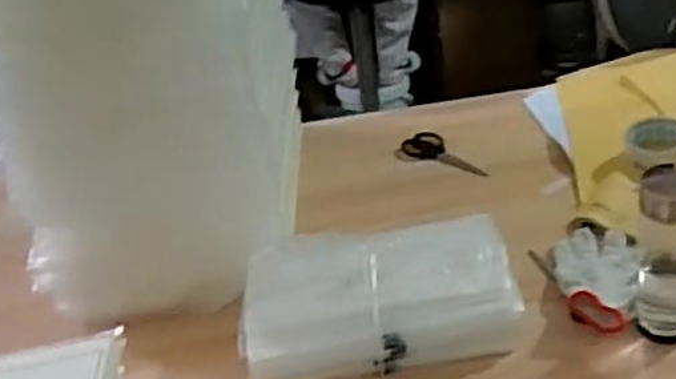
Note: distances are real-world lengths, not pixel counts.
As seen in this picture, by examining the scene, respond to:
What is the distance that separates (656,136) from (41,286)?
0.805m

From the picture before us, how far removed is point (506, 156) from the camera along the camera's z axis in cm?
124.1

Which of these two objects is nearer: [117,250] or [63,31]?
[63,31]

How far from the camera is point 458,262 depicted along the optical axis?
90.2 centimetres

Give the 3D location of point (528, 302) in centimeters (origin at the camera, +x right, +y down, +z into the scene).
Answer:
(22.1, 13.1, 95.6)

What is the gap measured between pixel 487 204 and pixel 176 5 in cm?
49.6

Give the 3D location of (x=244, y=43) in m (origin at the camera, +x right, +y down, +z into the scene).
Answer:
(-0.096, -0.153, 0.921)

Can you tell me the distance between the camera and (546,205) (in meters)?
1.116

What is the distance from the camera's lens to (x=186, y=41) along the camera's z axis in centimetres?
91.9

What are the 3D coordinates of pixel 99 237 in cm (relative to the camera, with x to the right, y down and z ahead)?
(-27.0, 5.6, 102.1)

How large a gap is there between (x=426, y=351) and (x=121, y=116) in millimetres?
413

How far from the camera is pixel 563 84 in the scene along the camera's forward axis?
140.0cm

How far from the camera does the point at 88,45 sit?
35.70 inches

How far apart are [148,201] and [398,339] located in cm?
33.3

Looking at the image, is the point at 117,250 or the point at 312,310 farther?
the point at 117,250

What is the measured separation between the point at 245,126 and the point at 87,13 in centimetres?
19.7

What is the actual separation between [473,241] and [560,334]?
0.470 ft

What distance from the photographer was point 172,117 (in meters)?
0.960

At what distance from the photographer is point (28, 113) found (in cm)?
94.4

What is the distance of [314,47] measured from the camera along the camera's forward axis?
288.9 cm
